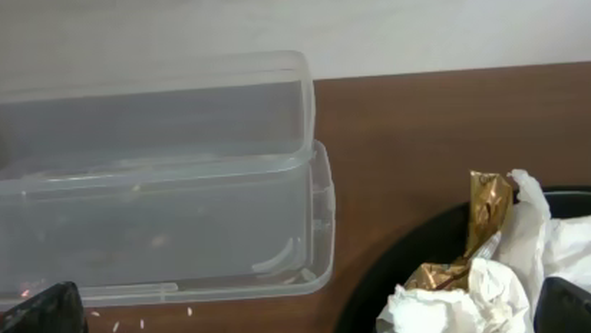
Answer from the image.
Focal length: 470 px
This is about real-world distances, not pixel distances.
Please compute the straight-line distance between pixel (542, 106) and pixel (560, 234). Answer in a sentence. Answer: I get 251 millimetres.
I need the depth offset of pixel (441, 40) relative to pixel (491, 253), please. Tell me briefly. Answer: By about 281 millimetres.
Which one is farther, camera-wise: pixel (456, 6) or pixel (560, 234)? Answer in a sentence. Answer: Pixel (456, 6) is deeper.
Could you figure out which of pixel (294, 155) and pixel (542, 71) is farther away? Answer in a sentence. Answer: Pixel (542, 71) sits farther back.
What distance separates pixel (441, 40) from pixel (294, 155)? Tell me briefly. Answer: 375 millimetres or so.
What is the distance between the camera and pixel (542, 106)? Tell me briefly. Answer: 495 millimetres, roughly.
